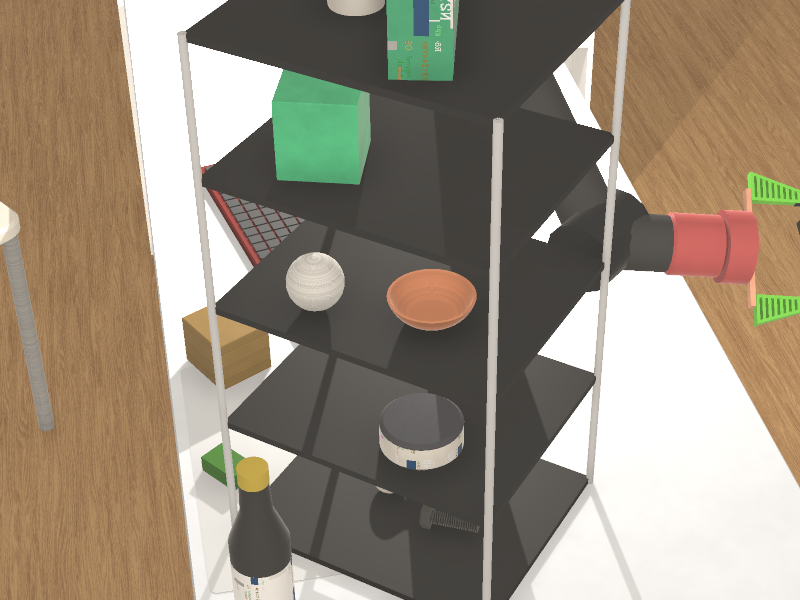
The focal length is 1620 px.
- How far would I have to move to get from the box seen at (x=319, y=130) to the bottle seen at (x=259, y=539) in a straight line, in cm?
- 39 centimeters.
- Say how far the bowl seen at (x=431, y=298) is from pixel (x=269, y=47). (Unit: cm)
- 32 centimeters.
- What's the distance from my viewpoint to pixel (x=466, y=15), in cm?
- 141 centimeters.
